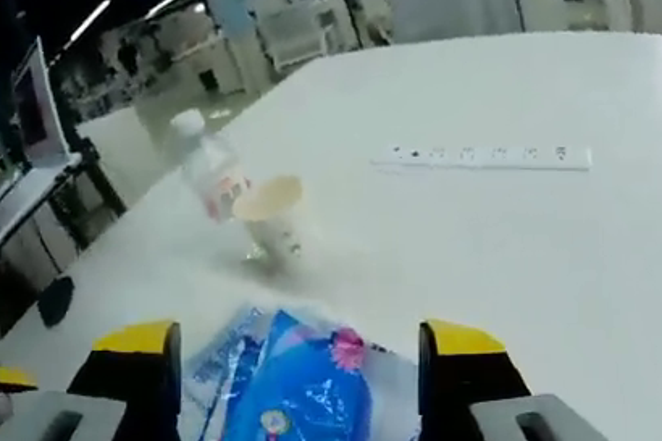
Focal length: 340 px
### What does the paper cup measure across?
5.4 cm

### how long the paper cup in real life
7.8 cm

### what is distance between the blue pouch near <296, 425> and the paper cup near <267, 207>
20.0 cm

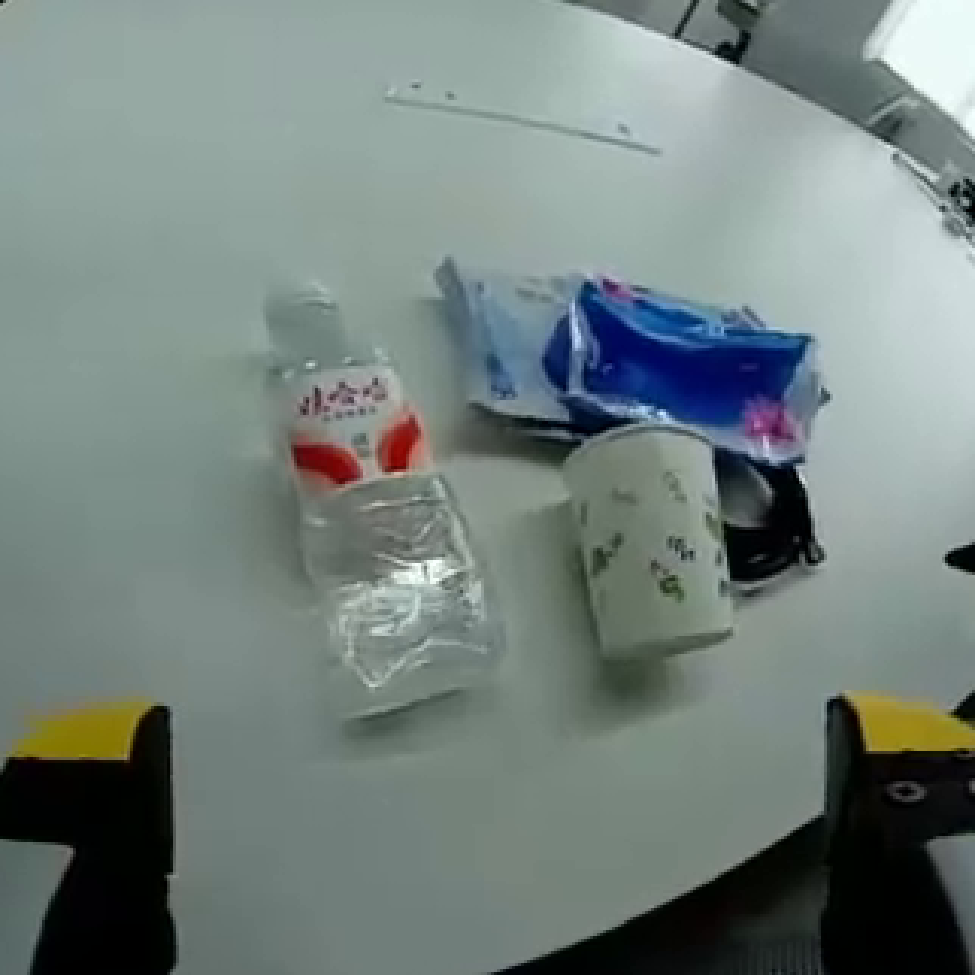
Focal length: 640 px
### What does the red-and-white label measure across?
4.4 cm

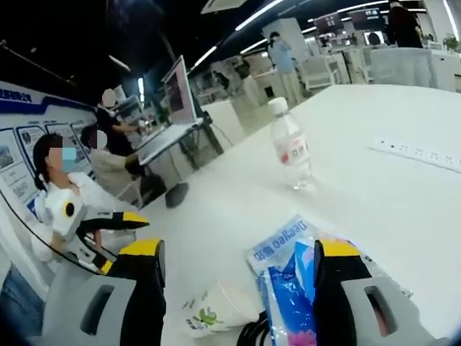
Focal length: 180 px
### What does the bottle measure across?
5.4 cm

